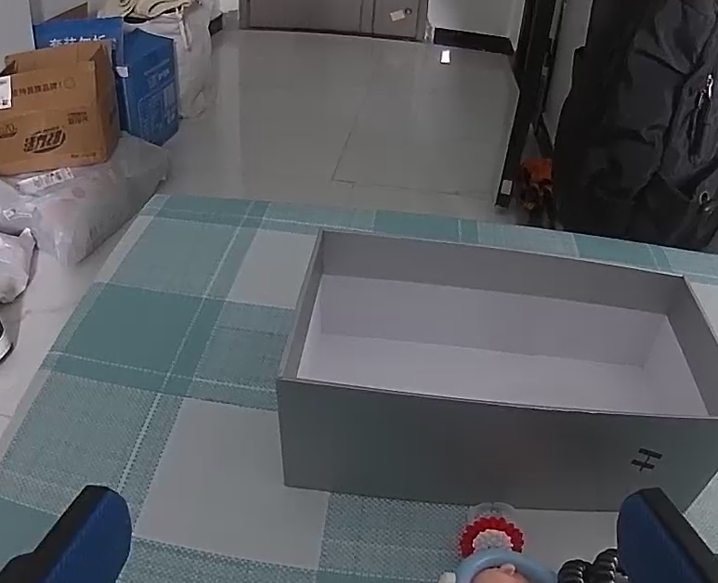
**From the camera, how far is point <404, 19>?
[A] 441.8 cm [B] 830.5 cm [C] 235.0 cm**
[C] 235.0 cm

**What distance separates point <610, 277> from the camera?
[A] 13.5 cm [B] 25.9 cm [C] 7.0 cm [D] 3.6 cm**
[B] 25.9 cm

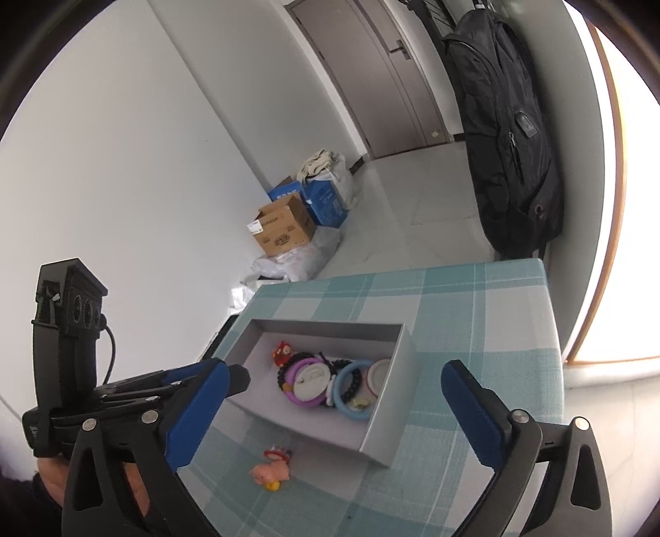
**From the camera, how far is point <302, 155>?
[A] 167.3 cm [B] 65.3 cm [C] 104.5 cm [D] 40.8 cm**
[A] 167.3 cm

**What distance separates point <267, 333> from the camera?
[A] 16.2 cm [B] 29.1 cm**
[B] 29.1 cm

